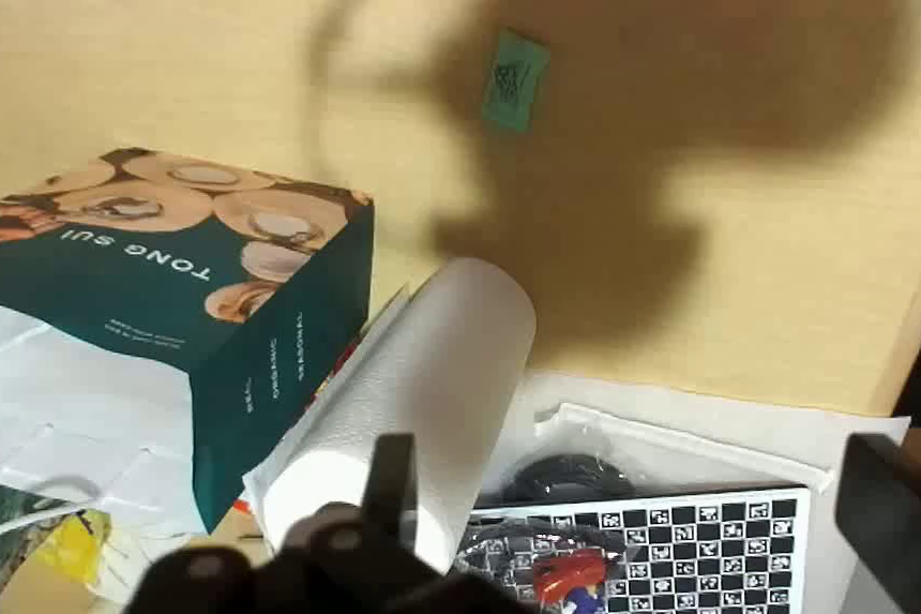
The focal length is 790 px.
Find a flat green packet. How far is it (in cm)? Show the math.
Position in the image: (514, 81)
Edges: (488, 74), (539, 90)
Size in the image = √((539 − 488)² + (90 − 74)²) = 53 px
Real size ≈ 3.7 cm
Distance from the camera = focal length × real size / size in the image = 790 × 3.7 / 53 = 55.2 cm
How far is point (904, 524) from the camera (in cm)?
13.8
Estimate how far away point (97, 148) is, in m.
0.627
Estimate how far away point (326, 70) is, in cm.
56.2
